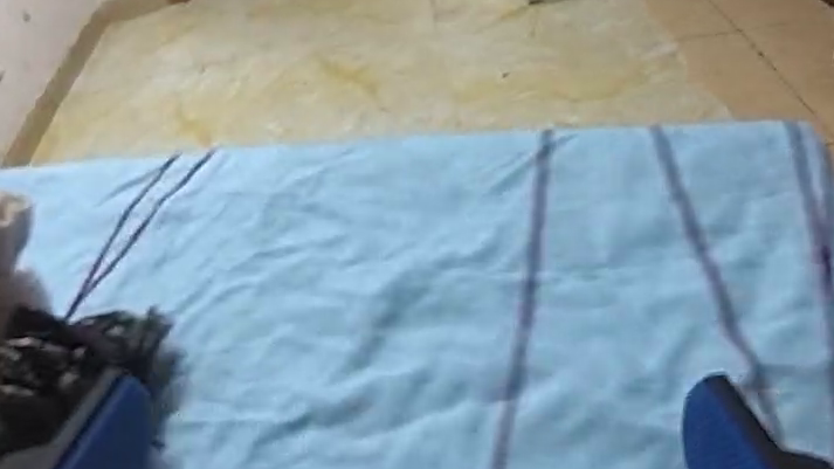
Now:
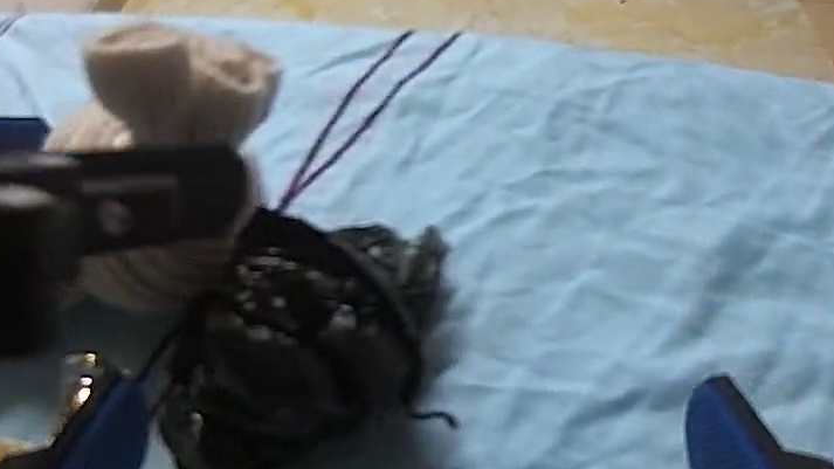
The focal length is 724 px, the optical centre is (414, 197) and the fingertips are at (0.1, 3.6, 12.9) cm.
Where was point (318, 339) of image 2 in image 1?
[57, 391]
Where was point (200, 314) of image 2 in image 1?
out of view
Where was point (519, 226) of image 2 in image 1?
[236, 298]
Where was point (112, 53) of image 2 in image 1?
out of view
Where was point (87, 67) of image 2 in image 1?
out of view
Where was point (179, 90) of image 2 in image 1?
out of view
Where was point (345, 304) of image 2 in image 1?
[73, 366]
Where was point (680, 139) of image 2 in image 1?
[367, 208]
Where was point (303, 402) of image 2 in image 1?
[46, 436]
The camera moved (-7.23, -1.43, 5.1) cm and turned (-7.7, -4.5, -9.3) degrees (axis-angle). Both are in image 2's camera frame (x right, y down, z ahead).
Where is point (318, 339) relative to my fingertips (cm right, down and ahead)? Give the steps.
Same point in image 1: (57, 391)
Lens distortion: too large to triangulate
Estimated depth ~ 13.8 cm
Right of the camera = (x - centre x) * depth / focal length = (318 - 414) * 13.8 / 724 = -1.8 cm
Down from the camera = (y - centre y) * depth / focal length = (339 - 197) * 13.8 / 724 = 2.7 cm
From the fingertips = (right, down, depth) - fingertips = (-1.8, 2.7, 13.8) - (0.1, 3.6, 12.9) = (-1.9, -0.9, 0.9) cm
Would the fingertips close on that exact spot? maybe
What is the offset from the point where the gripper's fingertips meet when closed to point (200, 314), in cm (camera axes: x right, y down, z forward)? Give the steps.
Same point in image 1: out of view, so can't triangulate
Estimated depth ~ 14.3 cm
Right of the camera ~ -4.4 cm
Down from the camera ~ 2.4 cm
From the fingertips = (right, down, depth) - fingertips = (-4.4, 2.4, 14.3) - (0.1, 3.6, 12.9) = (-4.5, -1.2, 1.4) cm
Would the fingertips close on that exact spot? no
